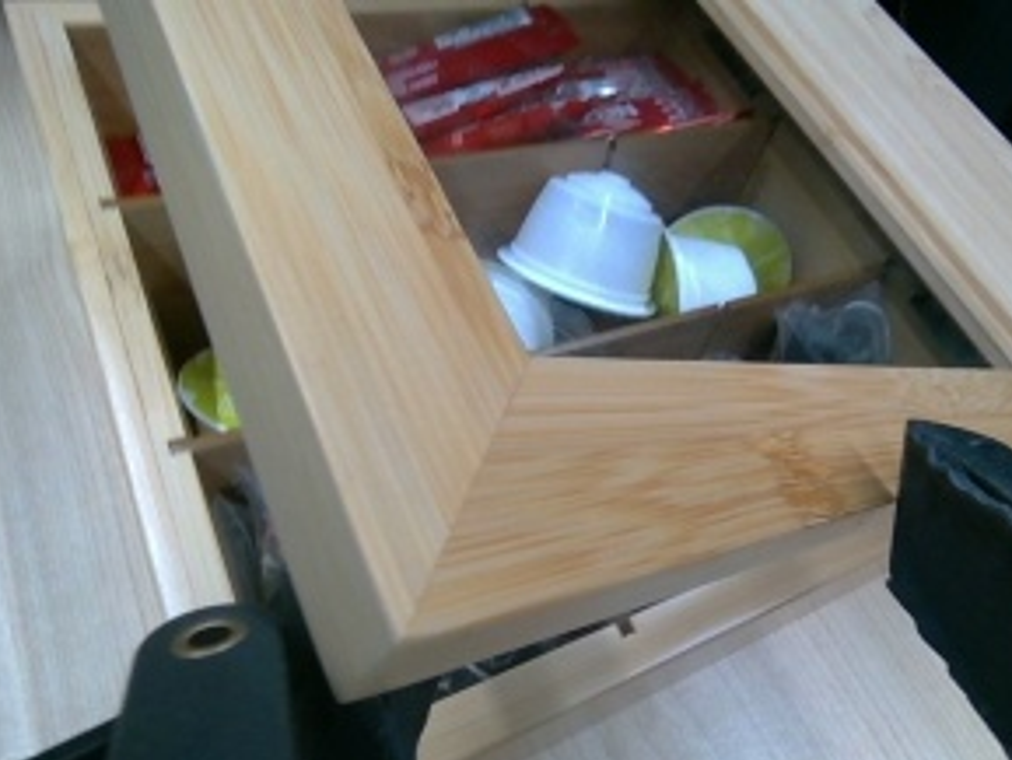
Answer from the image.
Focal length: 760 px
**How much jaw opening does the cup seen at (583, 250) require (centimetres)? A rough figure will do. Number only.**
4

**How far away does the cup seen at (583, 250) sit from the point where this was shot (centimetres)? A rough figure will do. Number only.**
22

